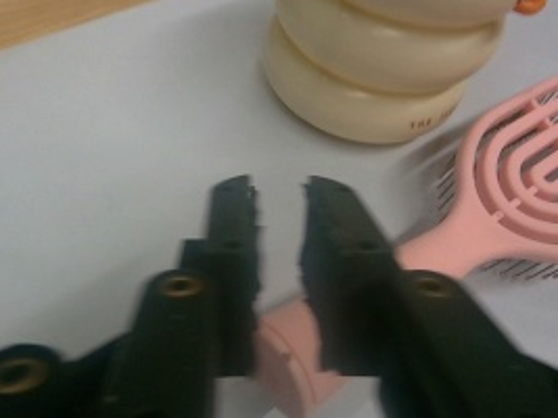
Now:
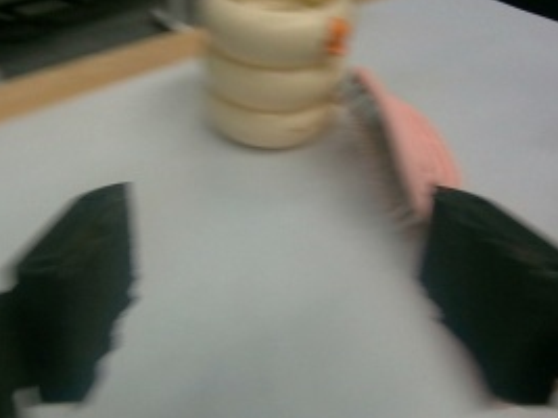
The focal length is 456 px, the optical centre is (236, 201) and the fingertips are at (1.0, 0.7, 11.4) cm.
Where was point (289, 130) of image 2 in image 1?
[409, 123]
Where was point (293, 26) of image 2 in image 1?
out of view
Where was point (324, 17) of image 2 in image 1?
out of view
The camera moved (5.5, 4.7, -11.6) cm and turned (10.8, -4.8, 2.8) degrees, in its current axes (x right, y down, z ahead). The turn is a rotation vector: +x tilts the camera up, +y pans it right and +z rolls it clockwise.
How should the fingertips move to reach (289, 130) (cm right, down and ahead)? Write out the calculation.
Match in image 1: (409, 123)
Lens distortion: small
Corrected for the turn = (409, 123) rotated by (-10.8, 4.8, -2.8) degrees = (449, 199)
Parallax in x = 449 - 289 = 160 px
Pixels from centre = 449 - 236 = 213 px
Depth = (focal length * move right - pixels from centre * move ahead) / parallax = (456 * 5.5 - 213 * (-11.6)) / 160 = (2508 - (-2470.8)) / 160 = 4978.8 / 160 = 31.1 cm
Right of the camera = (x - centre x) * depth / focal length = (289 - 236) * 31.1 / 456 = 3.6 cm
Down from the camera = (y - centre y) * depth / focal length = (130 - 201) * 31.1 / 456 = -4.8 cm
Offset = (right, down, depth) - fingertips = (3.6, -4.8, 31.1) - (1.0, 0.7, 11.4) = (2.6, -5.5, 19.7) cm
Between the fingers? no
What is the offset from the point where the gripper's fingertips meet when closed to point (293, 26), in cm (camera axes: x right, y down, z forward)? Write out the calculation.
Match in image 1: out of view, so can't triangulate
Estimated depth ≈ 26.6 cm
Right of the camera = (x - centre x) * depth / focal length = (293 - 236) * 26.6 / 456 = 3.3 cm
Down from the camera = (y - centre y) * depth / focal length = (26 - 201) * 26.6 / 456 = -10.2 cm
Offset = (right, down, depth) - fingertips = (3.3, -10.2, 26.6) - (1.0, 0.7, 11.4) = (2.3, -10.9, 15.2) cm
Between the fingers? no
